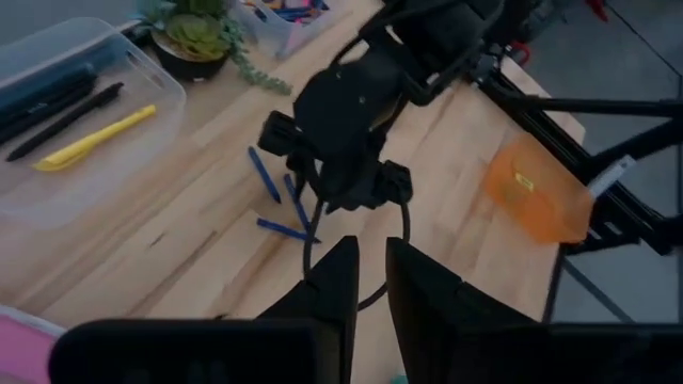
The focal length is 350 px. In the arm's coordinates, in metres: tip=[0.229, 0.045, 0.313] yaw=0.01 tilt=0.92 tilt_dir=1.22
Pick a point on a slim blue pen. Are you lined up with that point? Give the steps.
Slim blue pen: pixel (302, 212)
Going straight down, the gripper lands at: (230, 342)
Error right in the picture ≈ 0.069 m
Error up in the picture ≈ 0.163 m
Picture right, in the arm's axes = (cos(yaw), sin(yaw)) = (cos(0.01), sin(0.01)) = (1.000, 0.010)
Picture up, in the arm's axes = (-sin(yaw), cos(yaw)) = (-0.010, 1.000)
Move = error right × picture right + error up × picture up = 0.069 × (1.000, 0.010) + 0.163 × (-0.010, 1.000) = (0.067, 0.164) m
New position = tip + move = (0.229, 0.045) + (0.067, 0.164) = (0.296, 0.209) m
Distance to move = √(0.067² + 0.164²) = 0.177 m
Lined up (within 0.02 m)? 0.177 ≥ 0.02, so no
